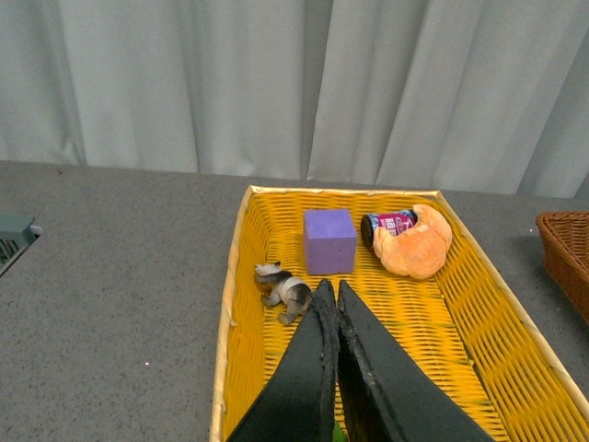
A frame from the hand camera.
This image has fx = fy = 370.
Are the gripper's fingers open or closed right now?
The gripper looks closed, or very nearly so.
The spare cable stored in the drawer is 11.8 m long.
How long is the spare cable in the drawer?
11.8 m
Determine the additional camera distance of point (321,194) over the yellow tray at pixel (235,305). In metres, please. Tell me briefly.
Estimated 0.178 m.
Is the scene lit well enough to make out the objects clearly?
Yes, the lighting is even and the objects are easy to make out.
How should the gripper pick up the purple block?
Grip it squarely by opposite sides.
